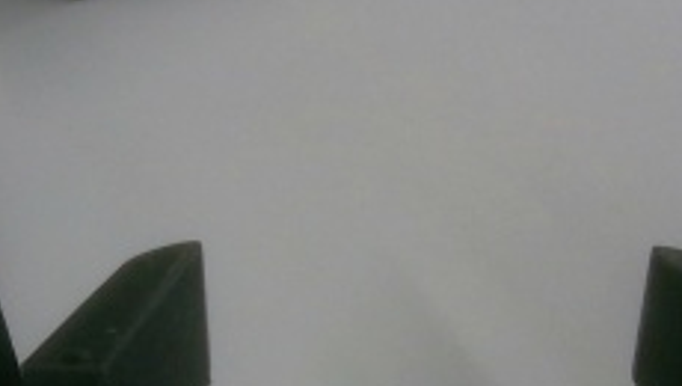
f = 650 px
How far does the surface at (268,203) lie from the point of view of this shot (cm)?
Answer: 24.3
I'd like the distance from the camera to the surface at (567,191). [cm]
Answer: 23.1
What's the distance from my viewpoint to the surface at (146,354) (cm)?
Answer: 7.6
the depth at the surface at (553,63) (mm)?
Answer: 273
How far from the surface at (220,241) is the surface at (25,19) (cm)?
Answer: 18.9
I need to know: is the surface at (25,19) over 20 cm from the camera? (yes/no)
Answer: Yes.
